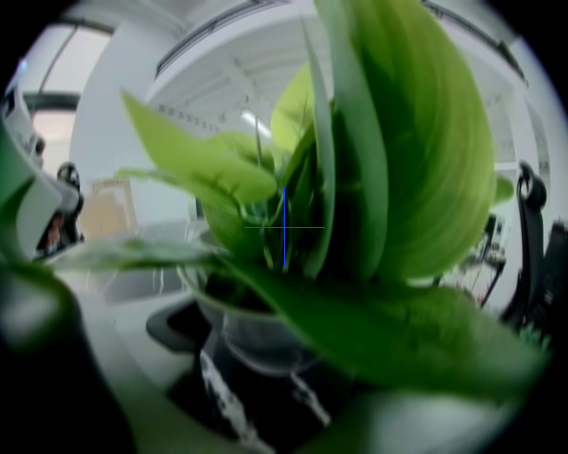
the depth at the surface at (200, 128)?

2.62 m

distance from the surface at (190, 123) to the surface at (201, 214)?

2.22 m

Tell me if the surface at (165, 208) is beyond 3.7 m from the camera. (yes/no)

no

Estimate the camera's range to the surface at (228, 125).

2.86 m

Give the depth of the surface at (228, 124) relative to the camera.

2.82 m

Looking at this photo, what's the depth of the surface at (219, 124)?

2.76 m

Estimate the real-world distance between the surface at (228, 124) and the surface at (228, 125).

0.04 m

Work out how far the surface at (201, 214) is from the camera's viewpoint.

2.90 m

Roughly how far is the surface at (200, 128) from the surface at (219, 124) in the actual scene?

0.49 m

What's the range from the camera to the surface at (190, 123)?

2.31 m

